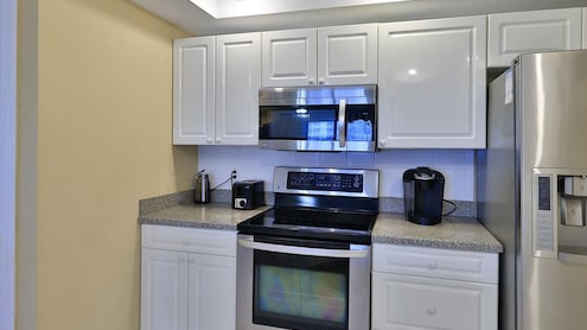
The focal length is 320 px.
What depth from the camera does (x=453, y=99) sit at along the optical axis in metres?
1.82

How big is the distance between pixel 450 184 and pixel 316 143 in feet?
3.25

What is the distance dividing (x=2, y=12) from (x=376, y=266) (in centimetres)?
217

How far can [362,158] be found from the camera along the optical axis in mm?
2339

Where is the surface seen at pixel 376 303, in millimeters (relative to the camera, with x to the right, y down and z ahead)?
(455, 742, 1723)

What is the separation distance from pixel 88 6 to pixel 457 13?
7.15 feet

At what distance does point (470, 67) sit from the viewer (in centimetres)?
177

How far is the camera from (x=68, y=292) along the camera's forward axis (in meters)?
1.75

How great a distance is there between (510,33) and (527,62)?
0.62 m

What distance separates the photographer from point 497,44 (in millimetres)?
1715

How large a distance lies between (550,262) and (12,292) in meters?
2.36

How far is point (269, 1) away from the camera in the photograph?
2.07 m

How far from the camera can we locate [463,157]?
2.12 m

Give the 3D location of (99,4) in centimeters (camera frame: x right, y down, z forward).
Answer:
(-107, -90, 183)

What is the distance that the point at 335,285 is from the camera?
1.79 metres

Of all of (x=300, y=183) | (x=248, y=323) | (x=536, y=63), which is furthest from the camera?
(x=300, y=183)

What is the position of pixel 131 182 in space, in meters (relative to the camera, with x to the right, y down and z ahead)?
(-1.02, 0.10, 2.12)

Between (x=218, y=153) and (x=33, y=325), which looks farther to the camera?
(x=218, y=153)

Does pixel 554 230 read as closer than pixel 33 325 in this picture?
Yes

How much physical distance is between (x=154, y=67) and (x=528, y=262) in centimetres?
243

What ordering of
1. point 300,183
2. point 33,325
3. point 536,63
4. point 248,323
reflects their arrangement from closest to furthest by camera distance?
point 536,63 < point 33,325 < point 248,323 < point 300,183

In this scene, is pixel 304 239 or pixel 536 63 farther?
pixel 304 239

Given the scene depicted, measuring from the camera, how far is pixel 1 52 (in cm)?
154
